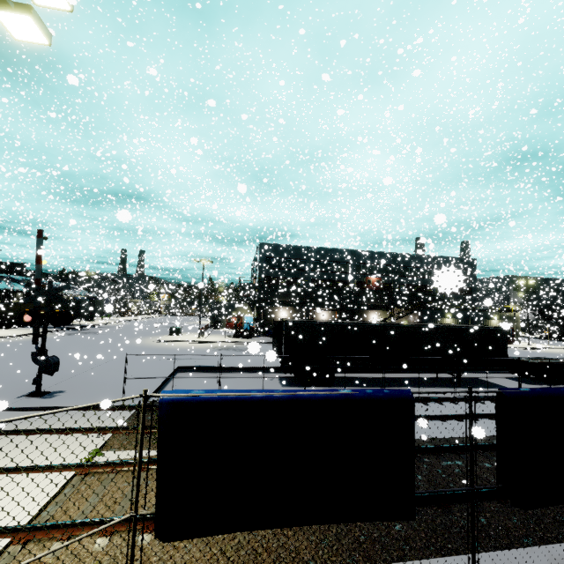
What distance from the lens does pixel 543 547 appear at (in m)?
5.52

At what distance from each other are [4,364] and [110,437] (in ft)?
54.9

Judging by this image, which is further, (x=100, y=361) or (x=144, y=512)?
(x=100, y=361)

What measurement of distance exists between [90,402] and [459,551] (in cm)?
1327

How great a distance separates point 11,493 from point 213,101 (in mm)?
9393

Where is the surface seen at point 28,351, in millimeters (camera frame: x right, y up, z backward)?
(-21759, -5941, -24219)

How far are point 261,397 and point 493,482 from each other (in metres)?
7.46

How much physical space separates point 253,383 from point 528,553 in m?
13.8

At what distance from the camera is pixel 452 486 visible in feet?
23.3

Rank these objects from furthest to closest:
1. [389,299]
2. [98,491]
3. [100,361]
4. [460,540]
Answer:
[389,299] > [100,361] > [98,491] > [460,540]

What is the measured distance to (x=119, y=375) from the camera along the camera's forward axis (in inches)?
645

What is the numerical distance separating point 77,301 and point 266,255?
29016 millimetres

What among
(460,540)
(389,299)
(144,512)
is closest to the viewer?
(144,512)

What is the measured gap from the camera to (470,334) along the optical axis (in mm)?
18891

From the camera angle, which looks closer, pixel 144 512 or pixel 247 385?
pixel 144 512

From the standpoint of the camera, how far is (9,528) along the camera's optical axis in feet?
16.8

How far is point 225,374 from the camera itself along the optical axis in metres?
19.7

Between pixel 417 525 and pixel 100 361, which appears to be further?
pixel 100 361

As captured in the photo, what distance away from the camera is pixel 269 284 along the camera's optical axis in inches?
1714

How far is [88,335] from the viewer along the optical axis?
36562mm

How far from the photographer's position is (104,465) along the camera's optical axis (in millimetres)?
7277

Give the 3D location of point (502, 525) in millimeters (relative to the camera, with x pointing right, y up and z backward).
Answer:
(4627, -5107, -5910)

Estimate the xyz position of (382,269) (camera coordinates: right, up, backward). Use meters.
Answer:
(18.05, 2.29, -50.44)
